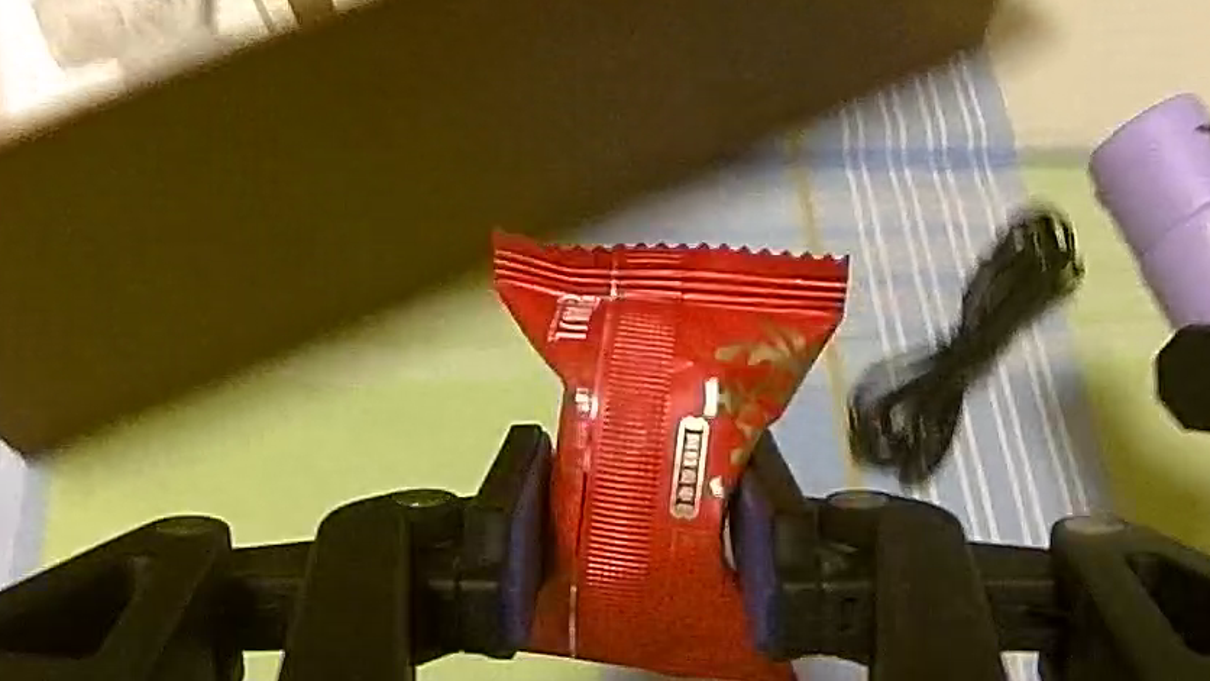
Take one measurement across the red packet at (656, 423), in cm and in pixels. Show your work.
True size: about 5.7 cm
Endpoints: (636, 667), (672, 247)
Apparent size = sqrt((672 - 636)^2 + (667 - 247)^2) = 422 px
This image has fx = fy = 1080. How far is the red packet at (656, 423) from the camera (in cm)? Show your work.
Depth = focal length * true size / apparent size = 1080 * 5.7 / 422 = 14.6 cm
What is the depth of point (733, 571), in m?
0.129
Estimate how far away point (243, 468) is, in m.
0.263
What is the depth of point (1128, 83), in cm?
36.9
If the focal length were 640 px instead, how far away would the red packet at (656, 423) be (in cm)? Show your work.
Depth = focal length * true size / apparent size = 640 * 5.7 / 422 = 8.6 cm
